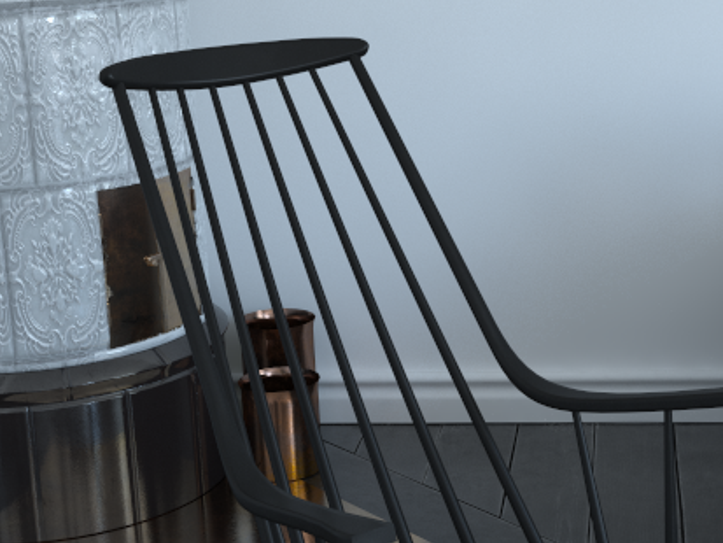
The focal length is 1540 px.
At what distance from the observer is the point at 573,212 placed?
3379 millimetres

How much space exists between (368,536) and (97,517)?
1754 mm

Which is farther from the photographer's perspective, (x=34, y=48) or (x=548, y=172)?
(x=548, y=172)

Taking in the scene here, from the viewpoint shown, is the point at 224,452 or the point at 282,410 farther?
the point at 282,410

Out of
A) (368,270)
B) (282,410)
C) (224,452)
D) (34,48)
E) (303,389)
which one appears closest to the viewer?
(224,452)

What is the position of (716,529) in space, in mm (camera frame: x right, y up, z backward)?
(663, -481, -2867)

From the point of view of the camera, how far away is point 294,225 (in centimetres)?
197

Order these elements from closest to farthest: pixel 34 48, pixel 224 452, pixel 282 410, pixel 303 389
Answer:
pixel 224 452 < pixel 303 389 < pixel 34 48 < pixel 282 410

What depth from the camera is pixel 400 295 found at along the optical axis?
3490mm

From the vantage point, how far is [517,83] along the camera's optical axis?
10.9 feet

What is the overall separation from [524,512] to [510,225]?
5.05ft

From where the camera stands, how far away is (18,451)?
9.70 feet

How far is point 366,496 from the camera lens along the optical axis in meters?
3.13

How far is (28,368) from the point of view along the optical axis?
9.66 ft

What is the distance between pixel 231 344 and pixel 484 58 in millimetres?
883

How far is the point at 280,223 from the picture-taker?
3.49 m

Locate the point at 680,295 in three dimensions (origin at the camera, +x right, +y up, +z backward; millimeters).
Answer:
(705, -52, -3384)

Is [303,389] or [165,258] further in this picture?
[303,389]

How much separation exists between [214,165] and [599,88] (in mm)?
879

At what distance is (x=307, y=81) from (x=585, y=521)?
1146 mm

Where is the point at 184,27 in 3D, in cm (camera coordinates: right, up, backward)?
(-35, 49, -310)

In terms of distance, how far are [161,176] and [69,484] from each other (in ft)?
2.02

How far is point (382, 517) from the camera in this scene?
302 cm
